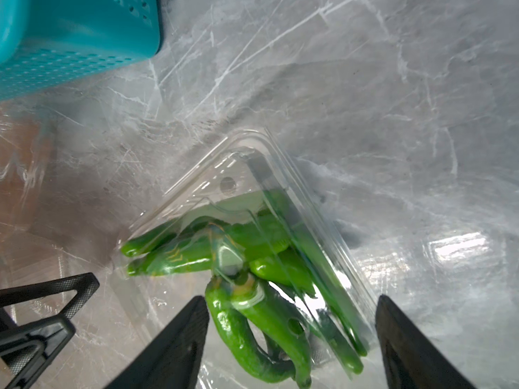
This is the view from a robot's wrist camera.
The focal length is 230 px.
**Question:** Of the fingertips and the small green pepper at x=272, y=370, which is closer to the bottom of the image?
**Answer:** the small green pepper at x=272, y=370

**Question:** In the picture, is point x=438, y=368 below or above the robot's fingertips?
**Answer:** below

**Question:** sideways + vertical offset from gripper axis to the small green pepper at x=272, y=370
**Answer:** left: 0.4 inches / down: 2.9 inches

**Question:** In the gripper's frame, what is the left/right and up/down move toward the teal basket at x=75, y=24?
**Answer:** left: 4.8 inches / up: 3.9 inches

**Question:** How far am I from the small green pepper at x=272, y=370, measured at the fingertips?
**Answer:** 3.0 inches

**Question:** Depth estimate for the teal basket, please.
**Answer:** 5.2 inches

